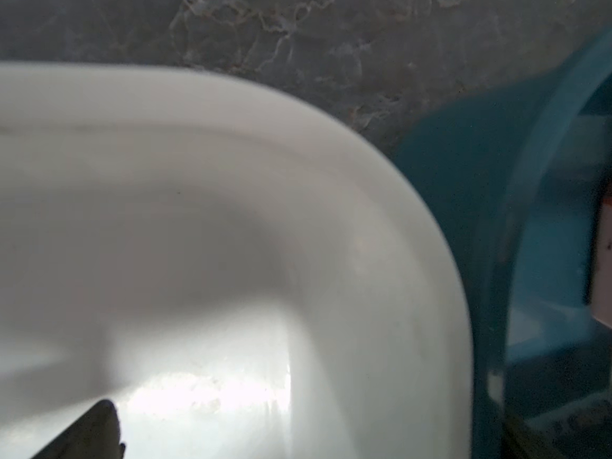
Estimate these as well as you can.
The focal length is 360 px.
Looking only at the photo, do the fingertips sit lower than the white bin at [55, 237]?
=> yes
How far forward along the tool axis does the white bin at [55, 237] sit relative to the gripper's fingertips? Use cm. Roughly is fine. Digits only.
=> 2
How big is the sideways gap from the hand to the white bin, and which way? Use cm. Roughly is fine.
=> left 6
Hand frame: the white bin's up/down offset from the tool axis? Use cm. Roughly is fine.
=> up 4
